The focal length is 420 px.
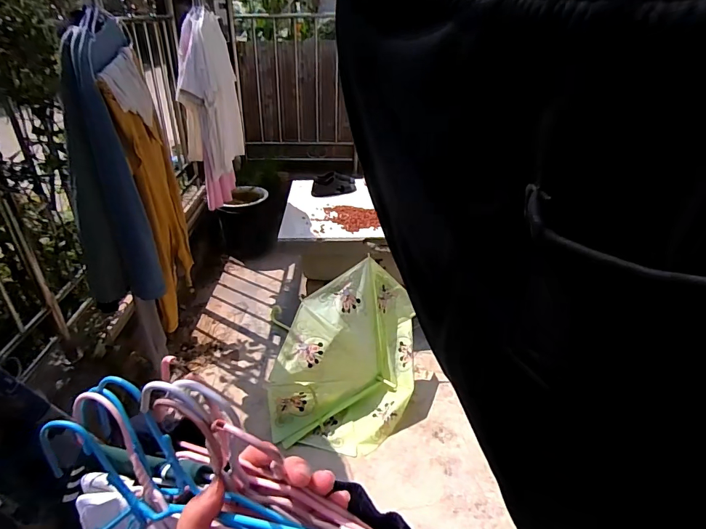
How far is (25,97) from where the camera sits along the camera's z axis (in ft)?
3.368

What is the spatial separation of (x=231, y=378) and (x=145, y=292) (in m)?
0.872

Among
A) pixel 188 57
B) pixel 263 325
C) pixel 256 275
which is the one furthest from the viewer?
pixel 256 275

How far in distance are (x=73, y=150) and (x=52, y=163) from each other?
1.985 ft

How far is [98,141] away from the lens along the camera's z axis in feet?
3.121

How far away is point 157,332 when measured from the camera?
1.259 m

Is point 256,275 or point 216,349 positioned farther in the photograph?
point 256,275

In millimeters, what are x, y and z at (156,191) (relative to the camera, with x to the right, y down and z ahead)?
(-594, -220, 1206)

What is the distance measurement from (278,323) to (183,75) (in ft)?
4.146

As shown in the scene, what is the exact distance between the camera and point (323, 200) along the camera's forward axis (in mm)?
2347

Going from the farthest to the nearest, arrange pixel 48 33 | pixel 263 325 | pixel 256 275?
pixel 256 275 → pixel 263 325 → pixel 48 33

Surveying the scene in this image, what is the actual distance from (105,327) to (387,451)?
1.250 metres

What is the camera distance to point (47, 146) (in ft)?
4.309

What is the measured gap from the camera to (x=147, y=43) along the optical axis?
2.129m

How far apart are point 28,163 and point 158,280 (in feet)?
1.965

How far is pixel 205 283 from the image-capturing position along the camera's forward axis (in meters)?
2.538

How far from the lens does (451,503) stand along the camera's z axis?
146.6 centimetres

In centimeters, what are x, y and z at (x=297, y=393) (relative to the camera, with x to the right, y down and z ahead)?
(-23.3, 53.4, 170.4)

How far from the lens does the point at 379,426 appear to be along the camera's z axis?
1674 millimetres

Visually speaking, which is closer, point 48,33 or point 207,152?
point 48,33

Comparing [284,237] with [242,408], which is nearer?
[242,408]

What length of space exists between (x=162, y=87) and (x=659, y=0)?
2696 mm

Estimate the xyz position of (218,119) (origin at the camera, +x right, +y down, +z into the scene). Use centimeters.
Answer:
(-59.2, -63.3, 177.4)
